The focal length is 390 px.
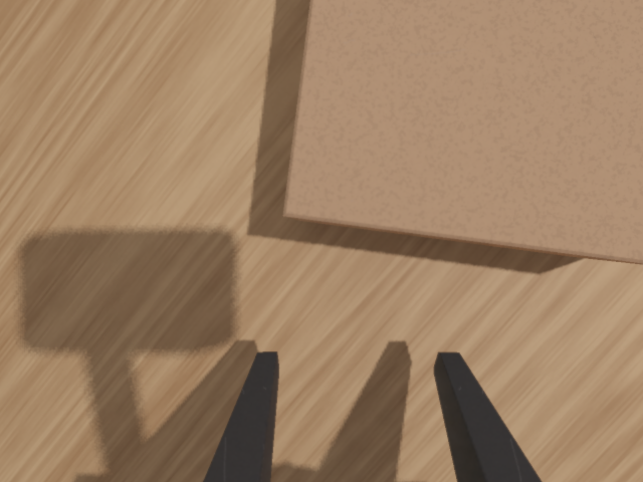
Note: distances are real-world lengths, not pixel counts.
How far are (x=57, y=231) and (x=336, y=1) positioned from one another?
0.123 metres

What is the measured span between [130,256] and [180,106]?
0.057 meters

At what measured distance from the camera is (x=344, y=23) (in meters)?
0.094

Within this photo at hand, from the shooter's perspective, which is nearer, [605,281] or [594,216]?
[594,216]

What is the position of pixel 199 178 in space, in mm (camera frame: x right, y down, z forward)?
(-43, -22, 138)

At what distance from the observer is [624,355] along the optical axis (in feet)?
0.433

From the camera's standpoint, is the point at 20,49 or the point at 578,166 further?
the point at 20,49

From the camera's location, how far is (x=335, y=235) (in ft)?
0.447

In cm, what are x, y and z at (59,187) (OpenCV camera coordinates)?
(-9.5, -1.9, 14.1)

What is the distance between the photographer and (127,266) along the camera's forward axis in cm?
14.0

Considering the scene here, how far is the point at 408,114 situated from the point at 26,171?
13.7cm

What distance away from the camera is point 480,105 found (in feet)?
0.305

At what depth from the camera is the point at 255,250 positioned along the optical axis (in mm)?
138

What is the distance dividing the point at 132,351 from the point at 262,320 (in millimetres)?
50

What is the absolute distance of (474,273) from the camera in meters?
0.134

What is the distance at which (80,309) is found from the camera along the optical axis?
14.1 centimetres

